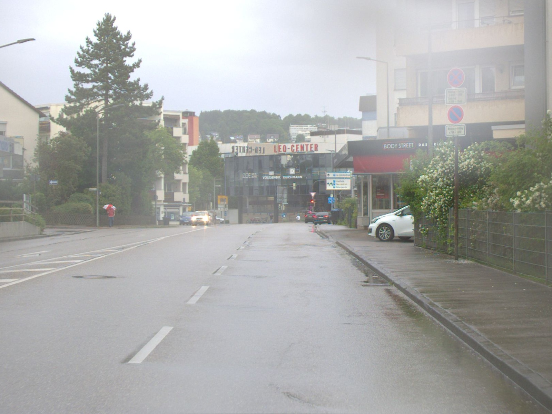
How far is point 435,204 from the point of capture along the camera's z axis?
1185 inches

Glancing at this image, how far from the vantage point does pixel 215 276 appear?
2144cm

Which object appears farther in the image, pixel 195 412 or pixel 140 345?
pixel 140 345

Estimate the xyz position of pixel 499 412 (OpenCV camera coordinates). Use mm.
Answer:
(1583, 1446, 8392)

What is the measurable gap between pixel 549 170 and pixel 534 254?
5.47ft

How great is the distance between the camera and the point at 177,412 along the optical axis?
8.04 meters

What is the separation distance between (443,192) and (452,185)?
958mm

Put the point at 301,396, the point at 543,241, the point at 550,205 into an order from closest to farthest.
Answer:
1. the point at 301,396
2. the point at 550,205
3. the point at 543,241

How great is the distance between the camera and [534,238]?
19.5 meters

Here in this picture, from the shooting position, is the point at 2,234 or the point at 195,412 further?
the point at 2,234

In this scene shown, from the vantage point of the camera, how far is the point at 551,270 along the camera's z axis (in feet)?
59.3

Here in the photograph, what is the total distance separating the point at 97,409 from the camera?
825cm

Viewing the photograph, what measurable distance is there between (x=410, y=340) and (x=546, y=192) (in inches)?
207

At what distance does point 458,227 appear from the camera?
28113 millimetres

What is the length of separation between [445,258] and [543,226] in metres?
6.64

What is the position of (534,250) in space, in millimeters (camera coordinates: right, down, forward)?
(4221, 705, 19347)

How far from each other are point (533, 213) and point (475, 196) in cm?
834

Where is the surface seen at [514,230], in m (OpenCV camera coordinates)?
(4.28, 0.43, 21.21)

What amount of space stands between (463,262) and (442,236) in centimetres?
680

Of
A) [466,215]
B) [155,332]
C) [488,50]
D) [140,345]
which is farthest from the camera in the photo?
[488,50]

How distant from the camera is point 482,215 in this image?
2508cm

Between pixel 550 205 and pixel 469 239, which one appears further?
pixel 469 239

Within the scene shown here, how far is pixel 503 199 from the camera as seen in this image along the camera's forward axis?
24210 millimetres
